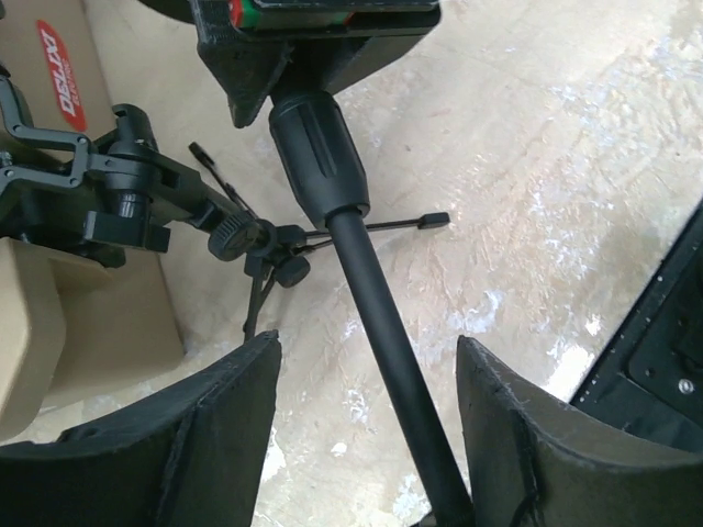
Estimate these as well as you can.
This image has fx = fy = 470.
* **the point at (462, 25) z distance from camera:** 35.5 centimetres.
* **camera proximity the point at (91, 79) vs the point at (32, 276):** The point at (32, 276).
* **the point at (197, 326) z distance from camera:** 35.2 centimetres.
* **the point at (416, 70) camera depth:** 35.6 centimetres.
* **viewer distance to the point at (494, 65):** 34.7 centimetres.
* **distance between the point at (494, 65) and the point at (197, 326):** 29.3 centimetres.
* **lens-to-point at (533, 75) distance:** 34.1 centimetres.
